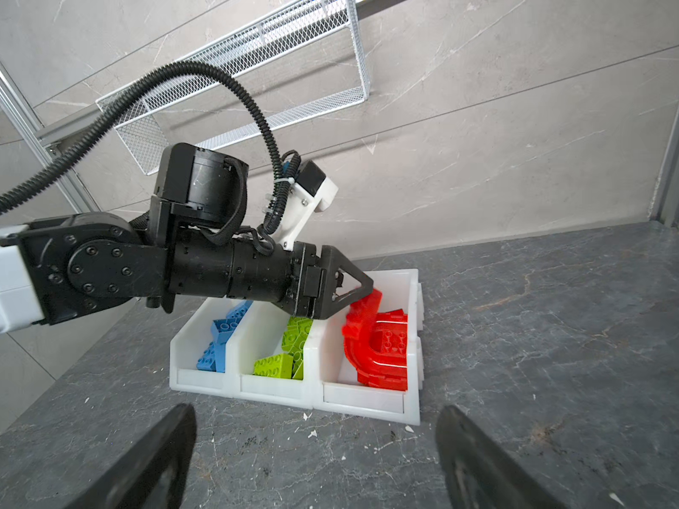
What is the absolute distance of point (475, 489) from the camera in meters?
0.079

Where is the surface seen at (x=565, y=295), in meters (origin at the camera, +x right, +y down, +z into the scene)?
(0.307, 0.053, 0.419)

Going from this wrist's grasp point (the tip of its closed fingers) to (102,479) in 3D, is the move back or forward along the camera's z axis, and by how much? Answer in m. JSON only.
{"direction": "back", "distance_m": 0.036}

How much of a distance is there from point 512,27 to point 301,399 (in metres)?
0.566

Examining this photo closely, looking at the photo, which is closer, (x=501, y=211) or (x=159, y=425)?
(x=159, y=425)

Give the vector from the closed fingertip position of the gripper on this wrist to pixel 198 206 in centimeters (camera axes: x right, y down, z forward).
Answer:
(-10.3, -8.6, 12.3)

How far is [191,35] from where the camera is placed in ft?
1.633

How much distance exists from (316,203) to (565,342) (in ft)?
1.098

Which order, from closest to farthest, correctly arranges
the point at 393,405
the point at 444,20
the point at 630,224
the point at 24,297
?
the point at 24,297 < the point at 393,405 < the point at 444,20 < the point at 630,224

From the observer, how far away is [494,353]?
14.63 inches

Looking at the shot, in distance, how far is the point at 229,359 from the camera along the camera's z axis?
0.381 meters

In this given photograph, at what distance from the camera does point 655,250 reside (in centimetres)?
44.6

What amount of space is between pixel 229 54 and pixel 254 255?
388 millimetres

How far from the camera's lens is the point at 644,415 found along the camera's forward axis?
28.8cm

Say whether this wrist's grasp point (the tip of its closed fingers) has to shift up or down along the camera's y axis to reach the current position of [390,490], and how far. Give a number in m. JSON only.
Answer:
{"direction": "down", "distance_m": 0.163}

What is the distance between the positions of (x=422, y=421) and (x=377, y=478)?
0.073 m

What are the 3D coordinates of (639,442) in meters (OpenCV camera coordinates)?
(0.261, 0.154, 0.274)

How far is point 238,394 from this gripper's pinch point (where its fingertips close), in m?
0.330

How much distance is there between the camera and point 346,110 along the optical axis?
0.523 meters

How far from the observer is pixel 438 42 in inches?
17.95

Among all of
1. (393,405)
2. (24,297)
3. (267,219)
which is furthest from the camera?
(393,405)

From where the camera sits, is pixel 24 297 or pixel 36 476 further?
pixel 36 476

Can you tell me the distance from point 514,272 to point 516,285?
30 millimetres

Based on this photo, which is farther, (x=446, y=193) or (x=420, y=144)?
(x=446, y=193)

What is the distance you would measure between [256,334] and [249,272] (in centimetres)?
19.7

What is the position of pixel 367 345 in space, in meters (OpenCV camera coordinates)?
(0.032, 0.104, 0.351)

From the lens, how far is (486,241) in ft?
1.943
